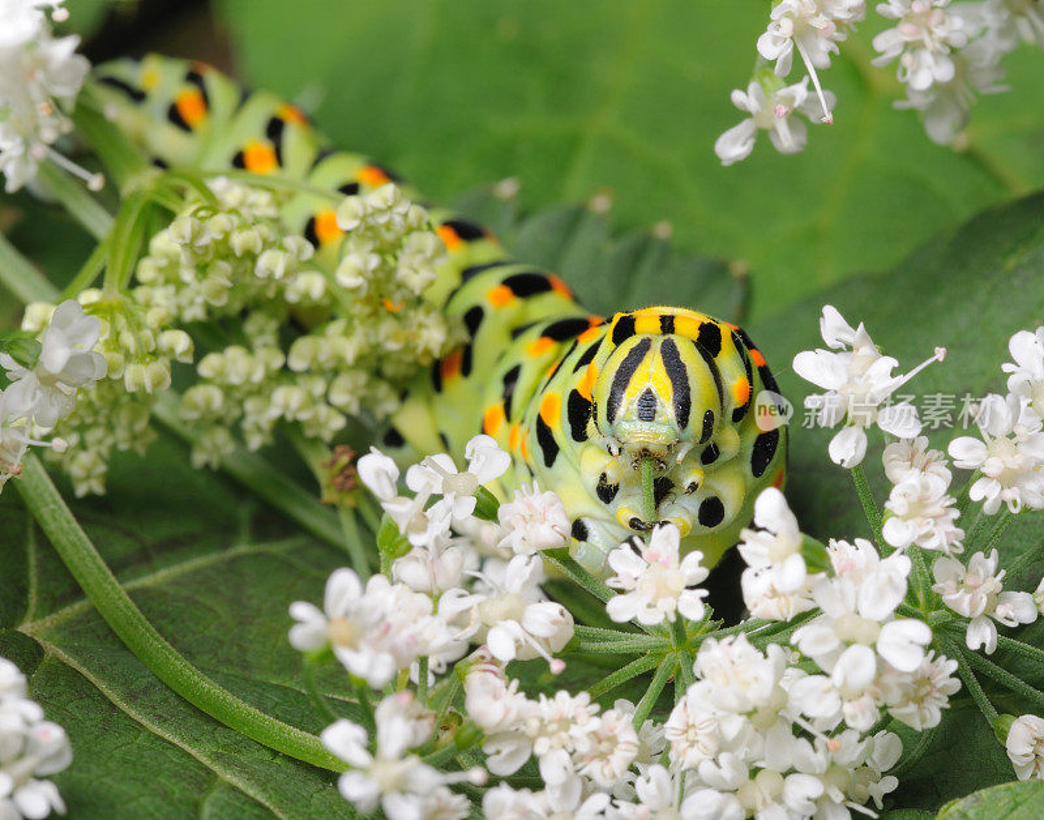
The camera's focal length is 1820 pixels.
[request] Can you tell me whether the white flower cluster at (266, 311) or the white flower at (369, 626) is closer to the camera?
[reply] That would be the white flower.
[request] Looking at this photo, what's the depth of the green flower stem at (148, 635)? In m, please.
[reply] Estimated at 0.073 metres.
